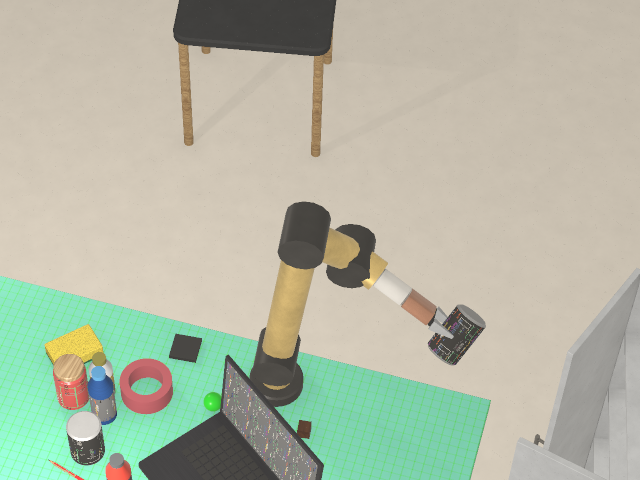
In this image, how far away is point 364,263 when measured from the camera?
11.219 feet

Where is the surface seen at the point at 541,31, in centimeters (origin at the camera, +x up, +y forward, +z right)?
(66.2, 532.6, 70.3)

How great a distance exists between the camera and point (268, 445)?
353.7 centimetres

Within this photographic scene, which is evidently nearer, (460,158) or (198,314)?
(198,314)

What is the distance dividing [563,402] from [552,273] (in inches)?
45.33

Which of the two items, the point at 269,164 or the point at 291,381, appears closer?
the point at 291,381

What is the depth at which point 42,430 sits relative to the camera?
364.8 centimetres

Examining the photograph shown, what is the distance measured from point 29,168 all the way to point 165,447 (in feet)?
5.116

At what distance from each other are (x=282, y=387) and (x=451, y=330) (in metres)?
0.451

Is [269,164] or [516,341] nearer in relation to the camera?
[516,341]

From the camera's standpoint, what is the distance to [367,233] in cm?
346.1

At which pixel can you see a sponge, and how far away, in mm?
[75,345], 3742 mm

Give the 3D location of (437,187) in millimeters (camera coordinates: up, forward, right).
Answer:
(154, 4924, 345)

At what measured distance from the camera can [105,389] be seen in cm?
356.4

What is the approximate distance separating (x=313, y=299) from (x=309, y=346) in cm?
15.8

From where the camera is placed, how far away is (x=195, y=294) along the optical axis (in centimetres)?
466.8

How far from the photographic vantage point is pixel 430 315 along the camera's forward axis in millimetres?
3427

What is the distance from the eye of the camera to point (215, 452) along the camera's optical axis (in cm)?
361.0
